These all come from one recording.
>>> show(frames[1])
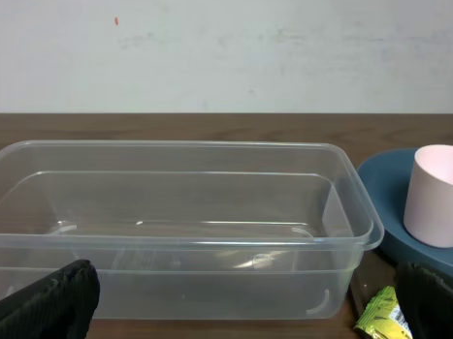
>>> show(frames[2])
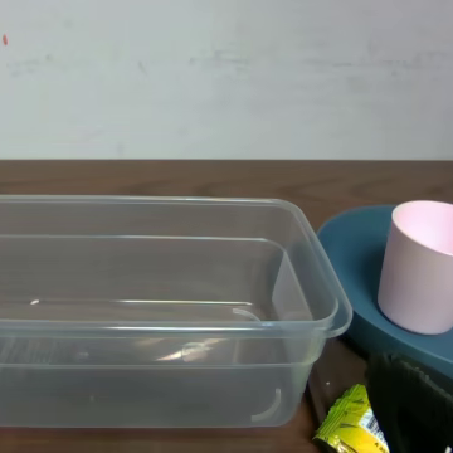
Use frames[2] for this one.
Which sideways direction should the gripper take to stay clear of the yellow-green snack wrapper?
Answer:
left
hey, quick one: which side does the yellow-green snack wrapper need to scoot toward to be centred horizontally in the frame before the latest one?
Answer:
left
